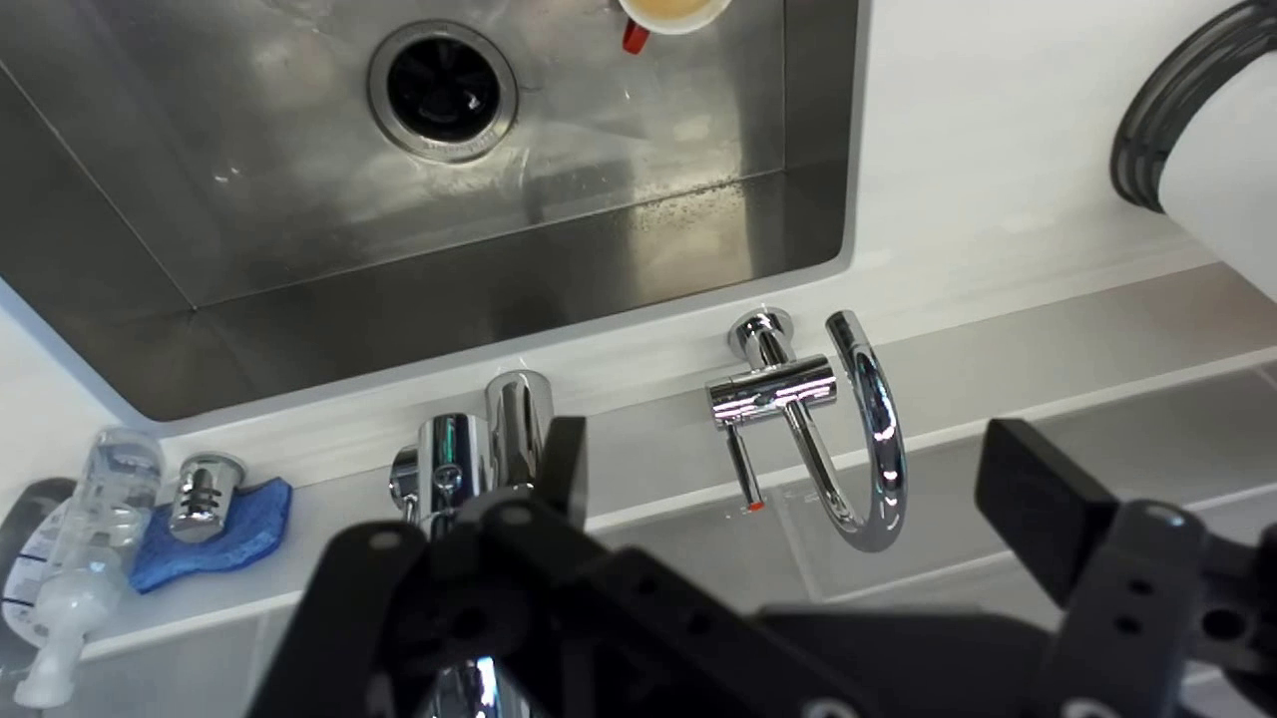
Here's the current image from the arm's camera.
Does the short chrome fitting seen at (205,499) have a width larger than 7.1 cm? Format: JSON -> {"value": false}
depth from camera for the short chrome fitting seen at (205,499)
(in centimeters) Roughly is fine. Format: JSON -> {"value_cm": 56}
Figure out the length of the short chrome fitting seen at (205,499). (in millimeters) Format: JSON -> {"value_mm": 69}
